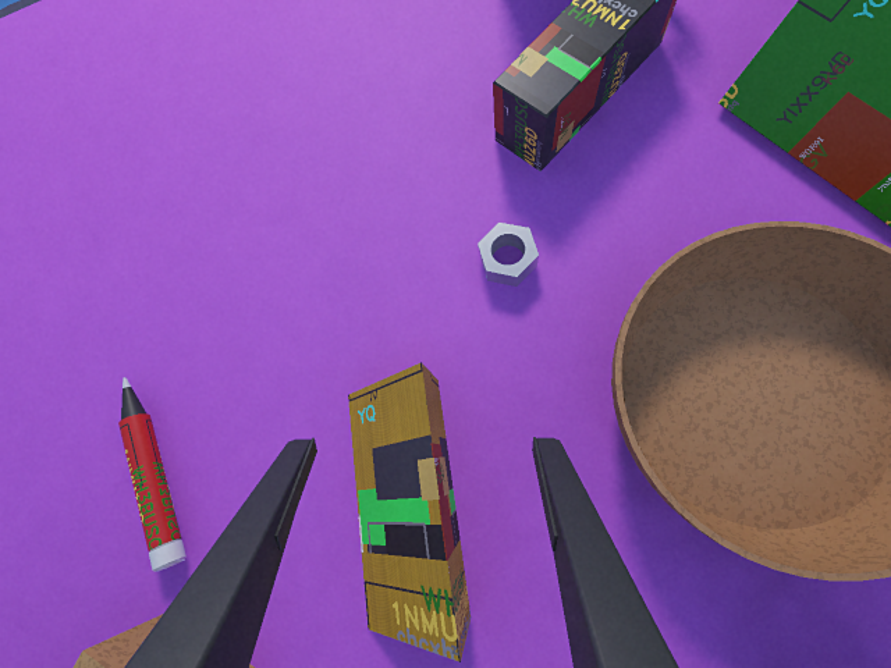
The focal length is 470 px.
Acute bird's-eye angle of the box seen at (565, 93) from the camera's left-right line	47 degrees
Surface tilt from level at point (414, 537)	45 degrees
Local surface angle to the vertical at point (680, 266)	10 degrees
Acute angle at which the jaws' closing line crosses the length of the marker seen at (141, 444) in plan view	66 degrees
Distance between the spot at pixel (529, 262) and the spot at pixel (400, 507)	123 mm
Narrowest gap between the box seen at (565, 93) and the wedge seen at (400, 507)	121 mm
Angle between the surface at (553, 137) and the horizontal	90 degrees
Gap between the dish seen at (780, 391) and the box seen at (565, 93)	81 mm
